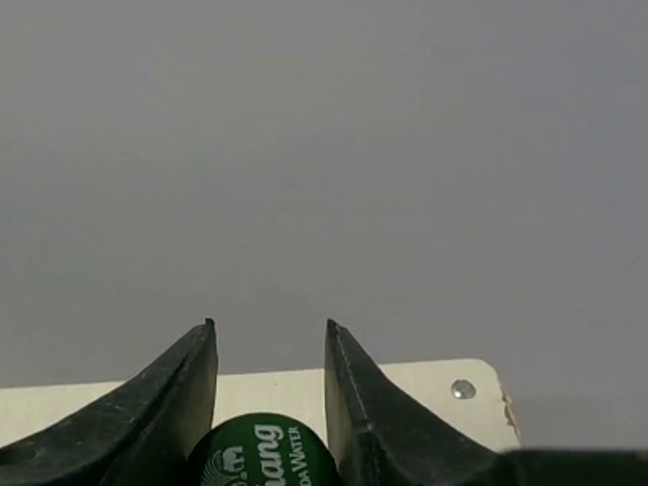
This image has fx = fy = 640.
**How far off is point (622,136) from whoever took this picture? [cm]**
39.1

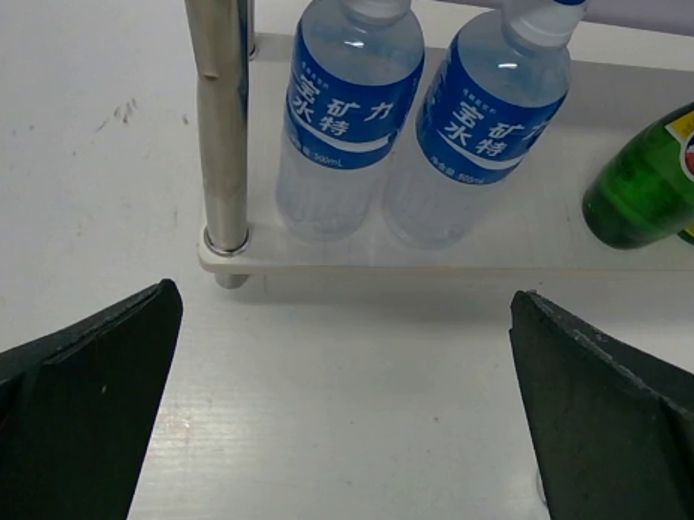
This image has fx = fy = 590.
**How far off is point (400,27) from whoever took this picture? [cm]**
24.7

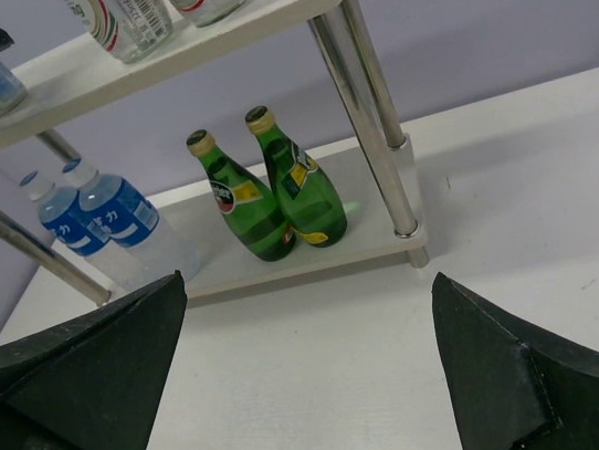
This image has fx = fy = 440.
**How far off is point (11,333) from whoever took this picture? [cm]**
83.3

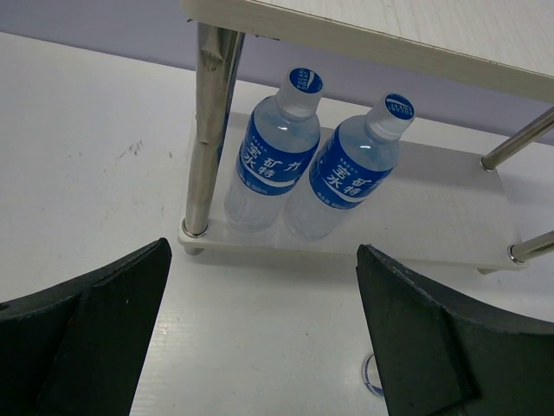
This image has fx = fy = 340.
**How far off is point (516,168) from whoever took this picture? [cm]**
68.2

